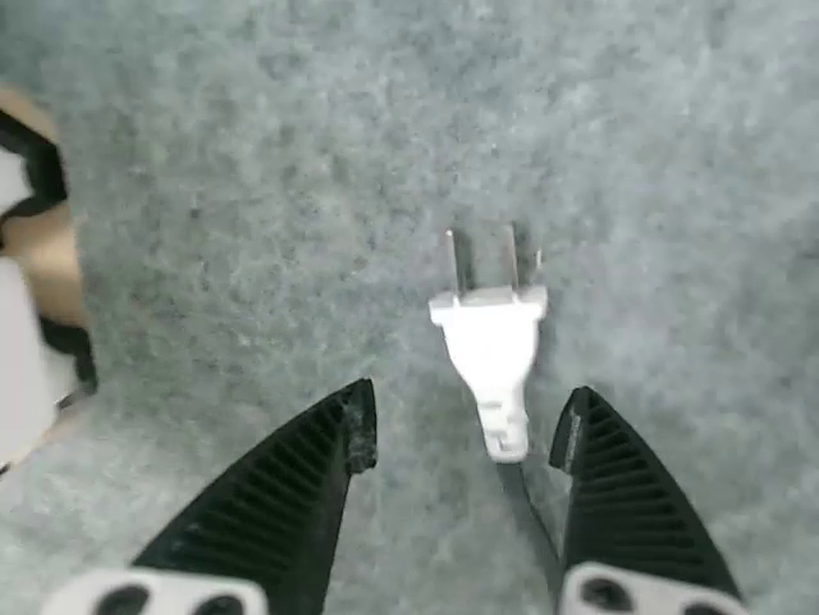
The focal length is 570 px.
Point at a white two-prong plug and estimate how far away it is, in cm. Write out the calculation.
Position in the image: (490, 326)
Edge pixels: (444, 336), (536, 348)
Apparent size = sqrt((536 - 444)^2 + (348 - 336)^2) = 93 px
Physical size ≈ 2.1 cm
Distance from the camera = focal length * physical size / apparent size = 570 * 2.1 / 93 = 12.9 cm
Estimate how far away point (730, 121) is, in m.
0.11
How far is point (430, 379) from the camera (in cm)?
14.2
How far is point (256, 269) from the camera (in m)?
0.14
